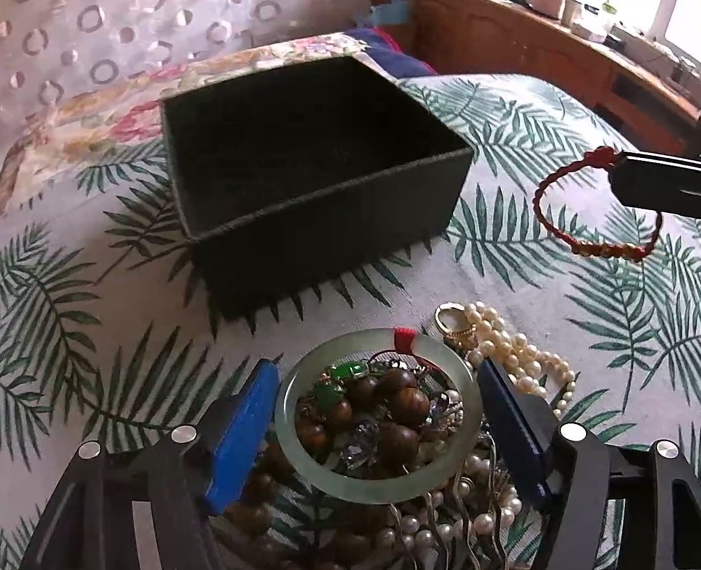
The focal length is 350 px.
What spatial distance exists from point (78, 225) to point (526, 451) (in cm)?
26.7

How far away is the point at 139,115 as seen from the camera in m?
0.796

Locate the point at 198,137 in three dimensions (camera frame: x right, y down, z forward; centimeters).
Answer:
(-9.5, -8.9, 18.9)

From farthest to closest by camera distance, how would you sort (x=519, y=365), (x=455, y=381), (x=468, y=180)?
1. (x=468, y=180)
2. (x=519, y=365)
3. (x=455, y=381)

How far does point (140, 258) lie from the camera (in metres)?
0.172

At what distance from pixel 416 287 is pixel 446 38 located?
1727 millimetres

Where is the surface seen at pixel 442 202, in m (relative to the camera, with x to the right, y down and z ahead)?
(0.044, -0.040, 0.163)

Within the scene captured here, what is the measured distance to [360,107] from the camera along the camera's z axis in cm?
20.7

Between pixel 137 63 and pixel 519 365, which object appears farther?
pixel 137 63

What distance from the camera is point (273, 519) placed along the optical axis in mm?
110

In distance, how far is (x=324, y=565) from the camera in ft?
0.301

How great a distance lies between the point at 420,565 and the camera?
0.101 metres

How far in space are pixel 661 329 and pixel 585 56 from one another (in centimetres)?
124.8

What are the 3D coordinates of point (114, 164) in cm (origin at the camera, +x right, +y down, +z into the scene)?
(-18.6, -9.1, 21.7)

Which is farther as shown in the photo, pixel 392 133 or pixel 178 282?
pixel 392 133

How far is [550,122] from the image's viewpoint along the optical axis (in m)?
0.281

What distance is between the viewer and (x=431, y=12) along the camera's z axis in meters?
1.330

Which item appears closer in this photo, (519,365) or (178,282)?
(519,365)

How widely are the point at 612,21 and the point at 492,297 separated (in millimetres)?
1686

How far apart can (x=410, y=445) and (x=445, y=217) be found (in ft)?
0.388

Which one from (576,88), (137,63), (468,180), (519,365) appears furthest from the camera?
(137,63)

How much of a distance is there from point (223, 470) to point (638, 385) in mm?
199

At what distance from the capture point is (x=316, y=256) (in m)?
0.146
